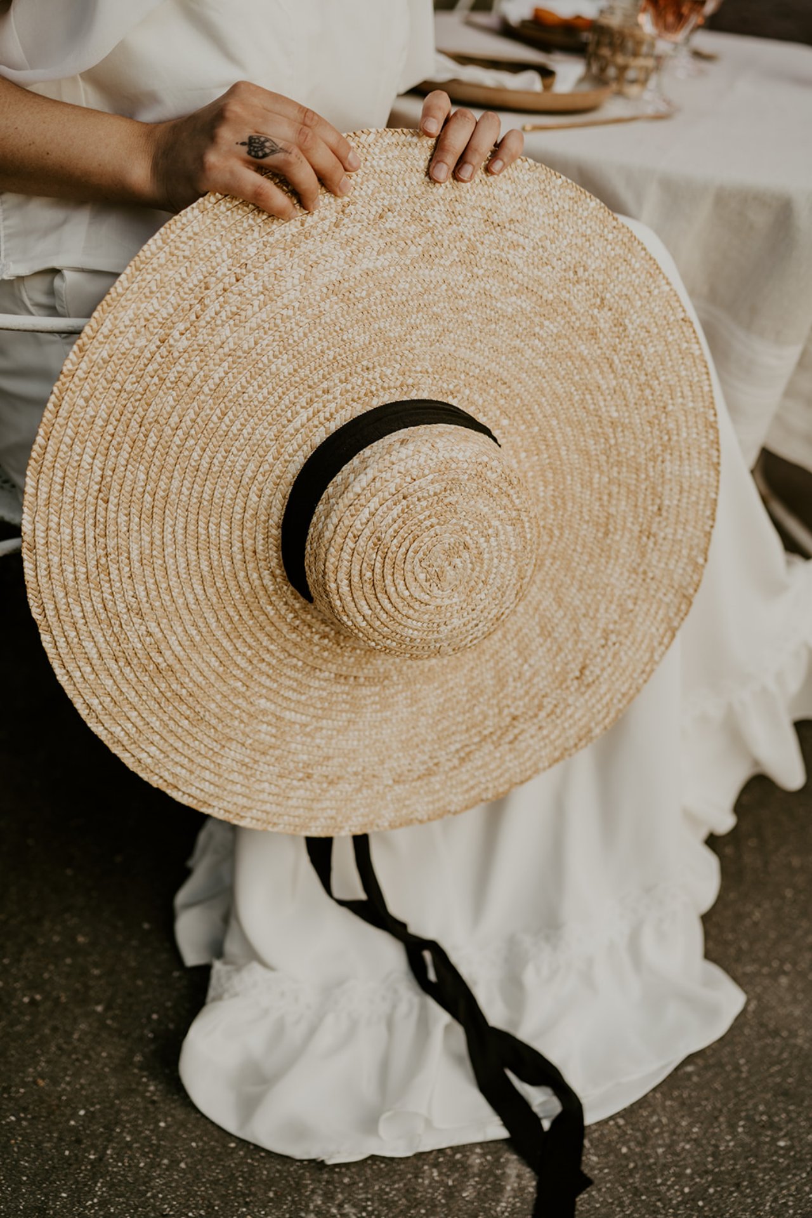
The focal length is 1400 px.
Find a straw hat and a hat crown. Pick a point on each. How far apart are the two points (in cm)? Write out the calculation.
Straw hat: at (389, 511), depth ≈ 97.0 cm
Hat crown: at (421, 542), depth ≈ 98.7 cm
Difference in the image plane ≈ 3.1 cm
Depth difference = 98.7 - 97.0 = 1.7 cm
Straight-line distance = √(difference in the image plane² + depth difference²) = √(3.1² + 1.7²) = 3.5 cm
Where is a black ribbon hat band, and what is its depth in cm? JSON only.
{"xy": [342, 457], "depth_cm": 98.8}
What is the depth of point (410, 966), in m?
1.228
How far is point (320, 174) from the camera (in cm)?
95.5
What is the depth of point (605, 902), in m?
1.264
